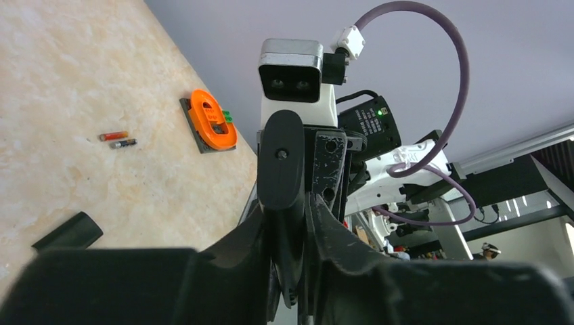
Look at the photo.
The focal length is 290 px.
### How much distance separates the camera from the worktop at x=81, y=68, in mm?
450 millimetres from the camera.

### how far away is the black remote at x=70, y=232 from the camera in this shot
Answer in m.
The black remote at x=70, y=232 sits about 0.342 metres away.

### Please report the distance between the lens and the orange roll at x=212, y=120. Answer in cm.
66.1 centimetres.

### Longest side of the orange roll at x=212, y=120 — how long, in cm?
My estimate is 14.6 centimetres.

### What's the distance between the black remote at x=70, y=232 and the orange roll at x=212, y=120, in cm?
They're about 37.5 centimetres apart.

